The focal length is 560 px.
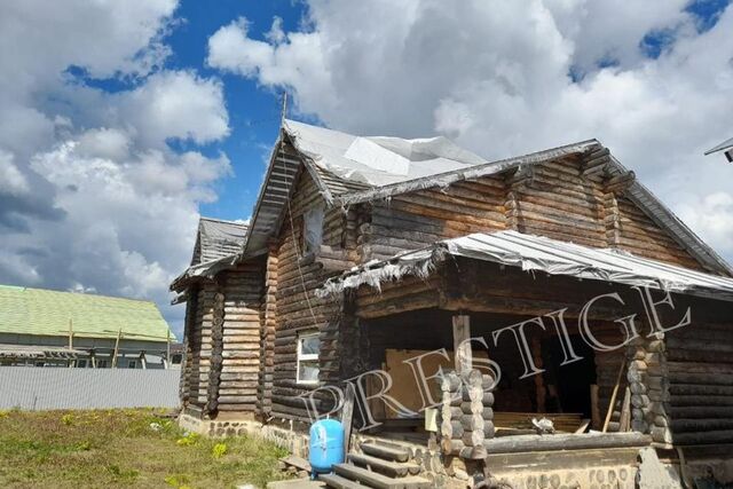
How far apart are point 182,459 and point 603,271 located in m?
9.66

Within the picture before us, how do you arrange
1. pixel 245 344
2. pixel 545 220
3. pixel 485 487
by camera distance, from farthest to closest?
pixel 245 344 > pixel 545 220 > pixel 485 487

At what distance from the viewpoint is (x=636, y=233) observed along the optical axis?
576 inches

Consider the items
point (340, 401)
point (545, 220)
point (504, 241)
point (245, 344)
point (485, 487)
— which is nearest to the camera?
point (485, 487)

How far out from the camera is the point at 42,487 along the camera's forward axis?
9.41 m

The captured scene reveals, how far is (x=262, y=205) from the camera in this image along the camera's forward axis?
1439 cm

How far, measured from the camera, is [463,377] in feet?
25.7

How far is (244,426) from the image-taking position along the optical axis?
15.6 meters

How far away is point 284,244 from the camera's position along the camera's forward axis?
1497 cm

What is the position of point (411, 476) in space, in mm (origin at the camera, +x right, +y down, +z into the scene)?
(657, 3378, 8195)

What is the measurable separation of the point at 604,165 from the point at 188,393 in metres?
14.0

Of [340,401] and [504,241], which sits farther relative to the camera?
[340,401]

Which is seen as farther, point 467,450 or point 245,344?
point 245,344

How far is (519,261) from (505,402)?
706 centimetres

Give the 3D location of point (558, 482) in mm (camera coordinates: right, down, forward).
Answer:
(2739, 3401, 8055)

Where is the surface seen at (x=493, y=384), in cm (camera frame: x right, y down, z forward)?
(180, 198, 801)

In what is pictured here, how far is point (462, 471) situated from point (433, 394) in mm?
3997

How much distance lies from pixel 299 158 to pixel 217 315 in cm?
583

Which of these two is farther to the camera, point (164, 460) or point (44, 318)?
point (44, 318)

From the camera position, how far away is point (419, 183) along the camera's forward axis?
37.0ft

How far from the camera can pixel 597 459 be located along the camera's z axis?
8508mm

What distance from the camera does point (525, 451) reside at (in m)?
7.85

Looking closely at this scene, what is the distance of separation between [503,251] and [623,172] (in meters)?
8.16
